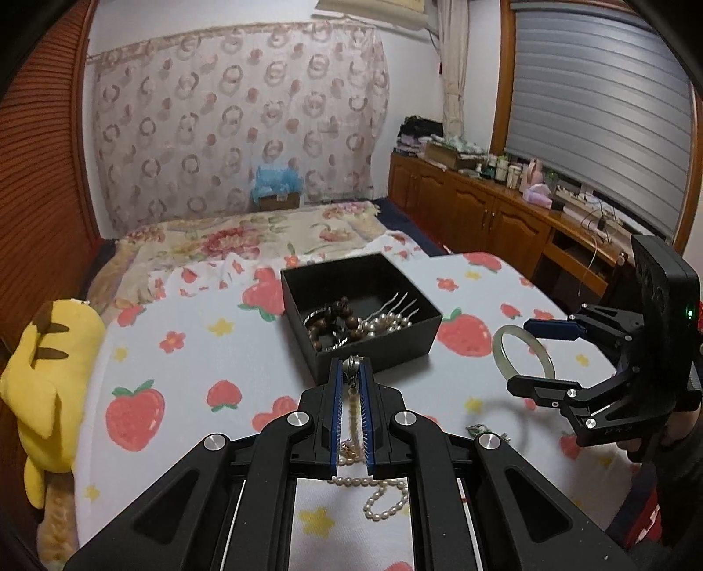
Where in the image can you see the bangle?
(522, 352)

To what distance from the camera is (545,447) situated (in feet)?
0.614

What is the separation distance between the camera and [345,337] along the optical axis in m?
0.270

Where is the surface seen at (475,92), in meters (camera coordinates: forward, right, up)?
(1.500, 0.979, 1.628)

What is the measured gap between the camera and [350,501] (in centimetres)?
16.2

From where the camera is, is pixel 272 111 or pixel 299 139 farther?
pixel 299 139

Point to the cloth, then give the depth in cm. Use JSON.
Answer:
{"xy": [385, 496], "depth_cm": 16.5}

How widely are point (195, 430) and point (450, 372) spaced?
0.259 m

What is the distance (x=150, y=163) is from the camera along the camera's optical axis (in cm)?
137.1

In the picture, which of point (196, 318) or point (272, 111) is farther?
point (272, 111)

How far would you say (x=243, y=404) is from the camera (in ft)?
0.727

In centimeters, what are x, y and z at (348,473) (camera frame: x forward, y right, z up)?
(18.1, -0.2, -13.7)

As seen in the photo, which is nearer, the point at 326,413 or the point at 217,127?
the point at 326,413

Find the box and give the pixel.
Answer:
[362,311]

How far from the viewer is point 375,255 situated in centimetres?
33.4

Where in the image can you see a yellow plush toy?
(48, 360)

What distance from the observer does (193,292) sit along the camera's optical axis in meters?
0.745

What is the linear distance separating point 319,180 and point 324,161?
164 mm

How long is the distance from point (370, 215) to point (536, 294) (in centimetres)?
109.7

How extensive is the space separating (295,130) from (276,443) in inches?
84.61

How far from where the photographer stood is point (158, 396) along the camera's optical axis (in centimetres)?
20.9
